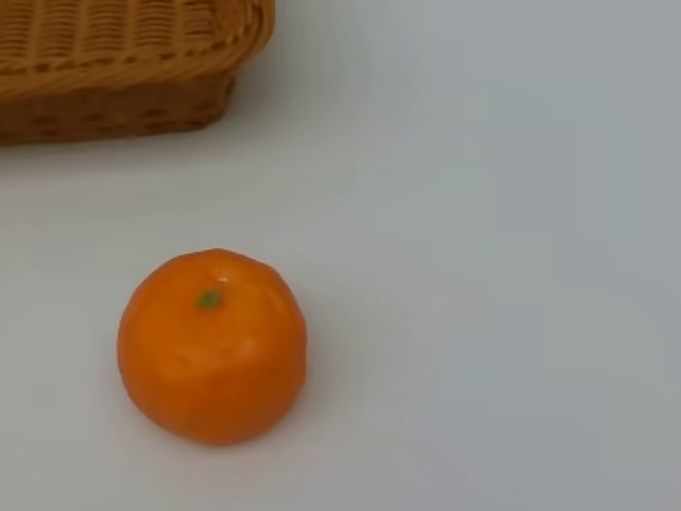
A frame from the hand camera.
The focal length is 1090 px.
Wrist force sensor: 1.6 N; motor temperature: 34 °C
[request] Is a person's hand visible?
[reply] No, none is visible.
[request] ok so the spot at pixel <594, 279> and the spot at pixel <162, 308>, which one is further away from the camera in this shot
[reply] I'd go with the spot at pixel <594, 279>.
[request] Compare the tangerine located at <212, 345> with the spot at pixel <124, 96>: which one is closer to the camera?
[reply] The nearer one is the tangerine located at <212, 345>.
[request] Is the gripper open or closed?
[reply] I can't tell, because the gripper isn't visible in the photo.
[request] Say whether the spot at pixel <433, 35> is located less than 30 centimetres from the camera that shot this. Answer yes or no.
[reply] no
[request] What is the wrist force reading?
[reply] 1.6 N
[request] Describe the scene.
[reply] An orange fruit that looks like a tangerine, with a small green spot on top, sits on a plain pale surface. Part of a brown woven basket is visible in the upper left corner. The rest of the surface is empty.
